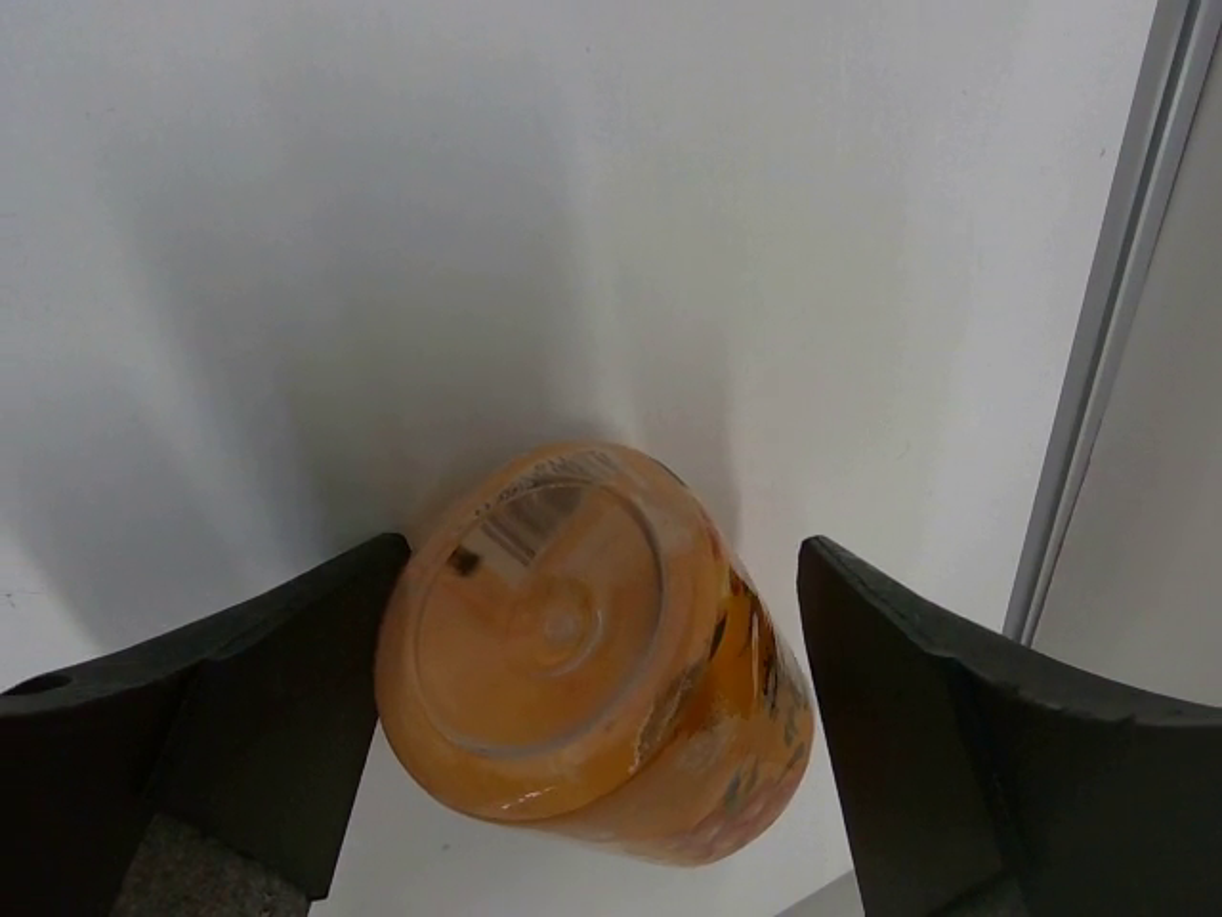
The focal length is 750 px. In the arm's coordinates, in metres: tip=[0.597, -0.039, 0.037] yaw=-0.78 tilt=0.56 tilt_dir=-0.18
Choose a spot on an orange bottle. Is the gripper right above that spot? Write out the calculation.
Orange bottle: pixel (592, 650)
Spot straight below the gripper: (598, 549)
Gap right in the picture ≈ -0.016 m
Gap up in the picture ≈ 0.010 m (measured in the arm's xy plane; from this camera angle, the point appears below the landing spot)
Picture right, in the arm's axes = (cos(yaw), sin(yaw)) = (cos(-0.78), sin(-0.78)) = (0.711, -0.703)
Picture up, in the arm's axes = (-sin(yaw), cos(yaw)) = (0.703, 0.711)
Move = gap right × picture right + gap up × picture up = -0.016 × (0.711, -0.703) + 0.010 × (0.703, 0.711) = (-0.004, 0.018) m
Target = tip + move = (0.597, -0.039) + (-0.004, 0.018) = (0.593, -0.021) m
Length of the move = √((-0.004)² + 0.018²) = 0.018 m
Lined up (within 0.02 m)? 0.018 < 0.02, so yes
